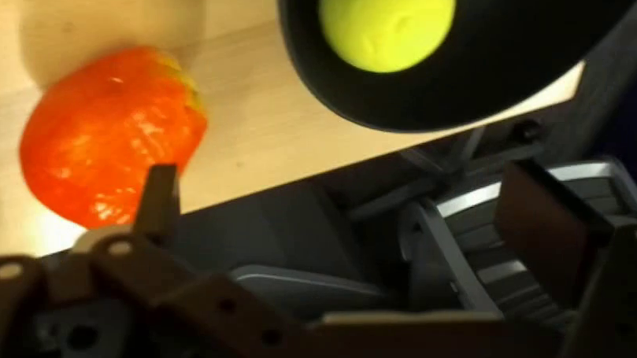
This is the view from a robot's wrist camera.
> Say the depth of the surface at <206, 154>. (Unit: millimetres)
341
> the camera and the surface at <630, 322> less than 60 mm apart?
no
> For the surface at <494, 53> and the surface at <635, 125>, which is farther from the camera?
surface at <635, 125>
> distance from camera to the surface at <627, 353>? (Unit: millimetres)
83
